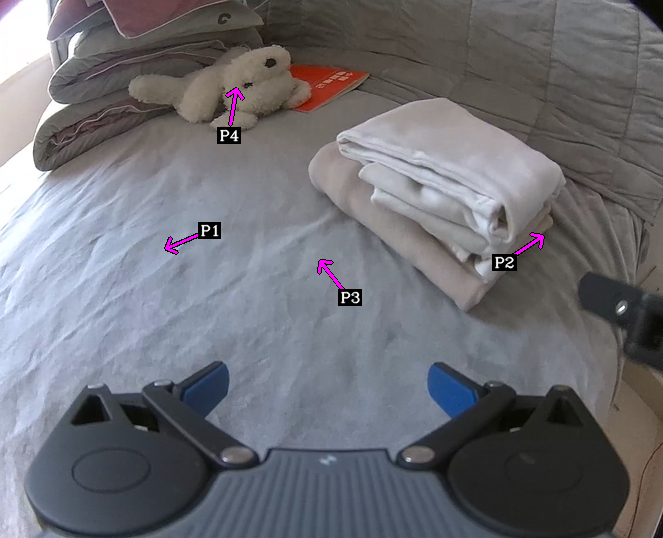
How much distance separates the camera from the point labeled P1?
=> ~27.9 cm
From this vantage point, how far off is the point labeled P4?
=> ~39.5 cm
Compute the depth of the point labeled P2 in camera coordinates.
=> ~29.3 cm
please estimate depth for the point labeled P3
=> ~26.2 cm
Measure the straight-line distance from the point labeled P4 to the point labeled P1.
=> ~29.7 cm
